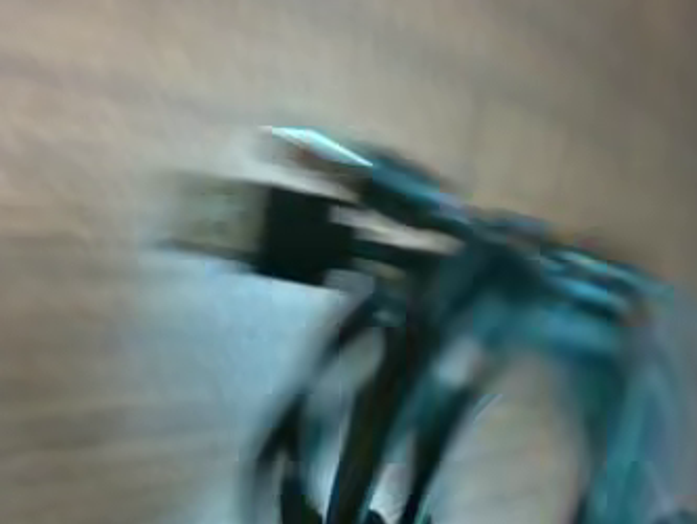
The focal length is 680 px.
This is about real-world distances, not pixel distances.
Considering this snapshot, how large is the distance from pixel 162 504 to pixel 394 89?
0.224 m

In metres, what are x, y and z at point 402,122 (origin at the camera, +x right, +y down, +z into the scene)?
(0.028, -0.071, 0.355)

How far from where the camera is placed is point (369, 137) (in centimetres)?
33.9

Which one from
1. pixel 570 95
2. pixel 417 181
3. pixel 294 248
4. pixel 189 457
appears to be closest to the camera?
pixel 189 457

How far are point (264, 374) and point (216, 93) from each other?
0.405ft

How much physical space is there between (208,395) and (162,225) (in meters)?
0.076

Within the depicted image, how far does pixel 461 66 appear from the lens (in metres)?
0.382

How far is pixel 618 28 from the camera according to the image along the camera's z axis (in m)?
0.502

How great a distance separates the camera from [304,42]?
0.306m

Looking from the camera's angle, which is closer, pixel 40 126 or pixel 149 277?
pixel 40 126

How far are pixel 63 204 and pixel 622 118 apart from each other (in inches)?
16.76

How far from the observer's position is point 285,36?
29.9cm

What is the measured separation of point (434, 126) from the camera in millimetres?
372

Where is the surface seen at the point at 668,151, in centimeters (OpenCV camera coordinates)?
(27.2, -9.3, 58.5)

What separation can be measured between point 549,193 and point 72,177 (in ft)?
1.047

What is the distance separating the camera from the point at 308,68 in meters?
0.309

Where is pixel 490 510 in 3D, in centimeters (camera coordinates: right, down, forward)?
(9.7, 16.9, 45.3)

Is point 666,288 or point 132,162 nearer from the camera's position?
point 132,162

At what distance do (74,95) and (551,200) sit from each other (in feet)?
1.059

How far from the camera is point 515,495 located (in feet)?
1.558

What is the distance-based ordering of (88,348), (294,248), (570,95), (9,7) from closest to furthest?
1. (9,7)
2. (88,348)
3. (294,248)
4. (570,95)

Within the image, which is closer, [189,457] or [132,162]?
[132,162]

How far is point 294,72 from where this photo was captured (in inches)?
11.94
